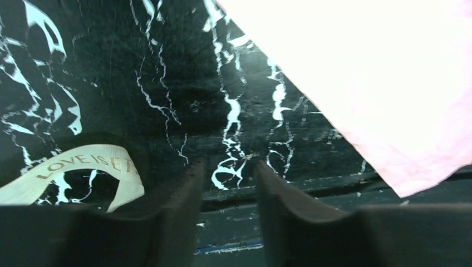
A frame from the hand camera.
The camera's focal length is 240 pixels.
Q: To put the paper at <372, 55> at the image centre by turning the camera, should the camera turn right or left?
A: Right.
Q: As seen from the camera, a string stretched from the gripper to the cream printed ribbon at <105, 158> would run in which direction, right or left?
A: Left.
